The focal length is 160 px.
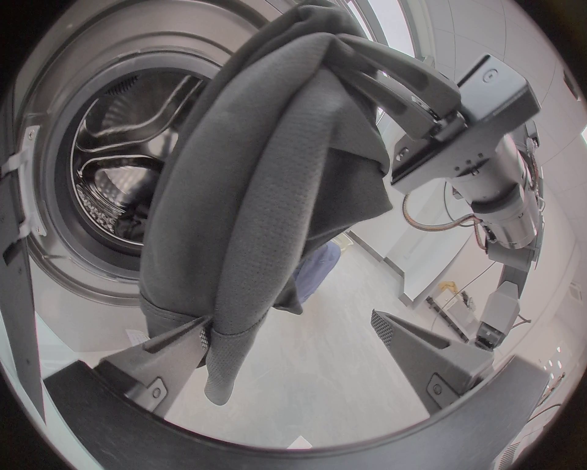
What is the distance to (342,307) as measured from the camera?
897 mm

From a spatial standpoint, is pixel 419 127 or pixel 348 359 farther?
pixel 348 359

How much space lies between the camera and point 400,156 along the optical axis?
0.096 meters

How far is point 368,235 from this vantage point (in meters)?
2.206

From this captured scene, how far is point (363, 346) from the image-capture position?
0.697 meters

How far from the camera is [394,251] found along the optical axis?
2161 millimetres

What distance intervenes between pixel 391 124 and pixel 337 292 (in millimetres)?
1867

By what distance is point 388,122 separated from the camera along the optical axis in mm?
1406

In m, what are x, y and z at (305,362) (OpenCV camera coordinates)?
(0.046, 0.490, 0.505)

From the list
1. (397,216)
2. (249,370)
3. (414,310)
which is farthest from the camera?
(397,216)

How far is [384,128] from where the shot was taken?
56.96 inches

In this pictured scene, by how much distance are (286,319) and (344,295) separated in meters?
0.542

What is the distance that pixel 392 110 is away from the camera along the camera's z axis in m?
0.063

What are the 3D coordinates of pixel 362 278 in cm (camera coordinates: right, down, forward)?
(64.5, 41.2, 138.6)

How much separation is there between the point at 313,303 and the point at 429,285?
4.583ft

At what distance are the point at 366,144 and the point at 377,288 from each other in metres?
1.602

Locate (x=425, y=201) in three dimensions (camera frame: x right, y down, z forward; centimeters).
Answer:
(177.3, -44.0, 172.5)

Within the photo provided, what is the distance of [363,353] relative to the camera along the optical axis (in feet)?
2.141

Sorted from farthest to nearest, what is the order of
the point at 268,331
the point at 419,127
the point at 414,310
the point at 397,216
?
the point at 397,216 → the point at 414,310 → the point at 268,331 → the point at 419,127

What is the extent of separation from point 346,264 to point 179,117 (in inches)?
60.24

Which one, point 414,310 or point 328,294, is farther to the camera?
point 414,310

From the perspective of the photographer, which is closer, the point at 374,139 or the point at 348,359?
the point at 374,139

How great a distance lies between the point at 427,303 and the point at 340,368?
2213 mm
